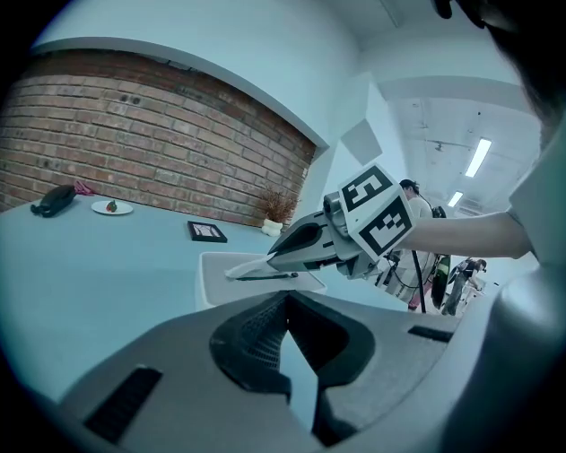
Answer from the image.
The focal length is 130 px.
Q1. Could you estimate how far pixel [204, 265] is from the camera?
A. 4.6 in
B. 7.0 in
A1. B. 7.0 in

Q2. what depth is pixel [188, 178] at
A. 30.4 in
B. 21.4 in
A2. B. 21.4 in

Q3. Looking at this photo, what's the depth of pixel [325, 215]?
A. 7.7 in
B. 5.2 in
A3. A. 7.7 in

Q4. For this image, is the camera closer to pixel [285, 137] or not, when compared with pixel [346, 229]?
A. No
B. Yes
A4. A. No

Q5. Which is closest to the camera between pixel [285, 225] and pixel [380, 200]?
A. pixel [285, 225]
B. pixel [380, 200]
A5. B. pixel [380, 200]

